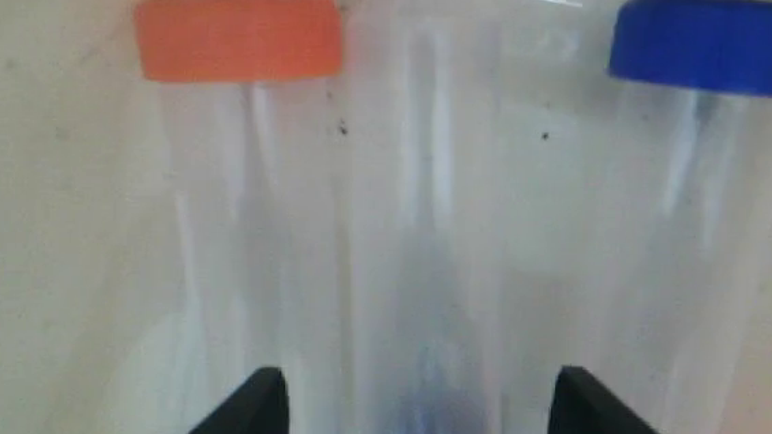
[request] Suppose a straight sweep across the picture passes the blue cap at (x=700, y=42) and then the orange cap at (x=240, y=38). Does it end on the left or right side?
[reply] left
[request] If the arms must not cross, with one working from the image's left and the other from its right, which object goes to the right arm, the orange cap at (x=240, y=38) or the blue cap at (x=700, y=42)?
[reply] the blue cap
